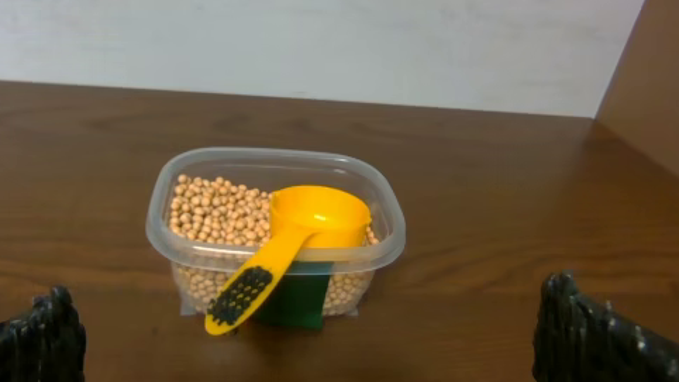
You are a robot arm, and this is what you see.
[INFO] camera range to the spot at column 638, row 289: 39.3 centimetres
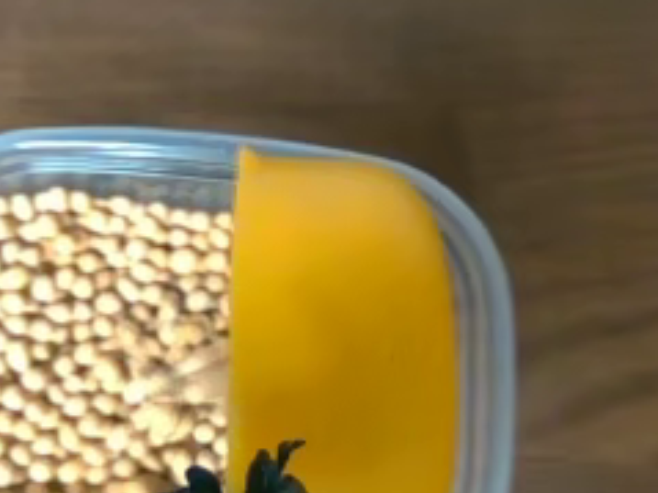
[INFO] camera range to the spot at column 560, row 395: 30.5 centimetres
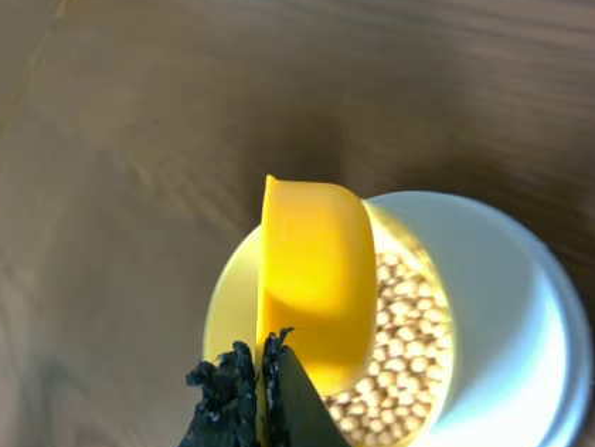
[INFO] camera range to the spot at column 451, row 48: 30.0 centimetres
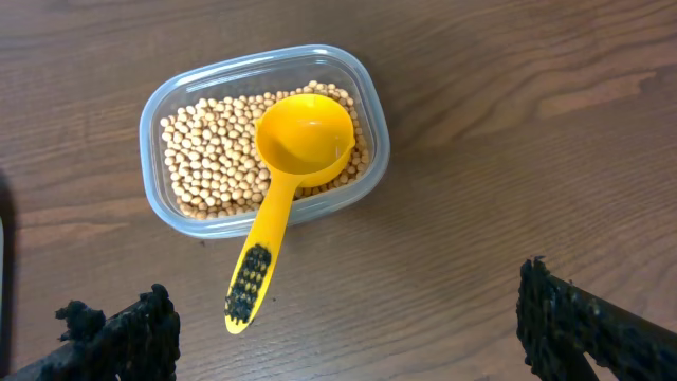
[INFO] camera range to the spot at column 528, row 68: 32.1 centimetres
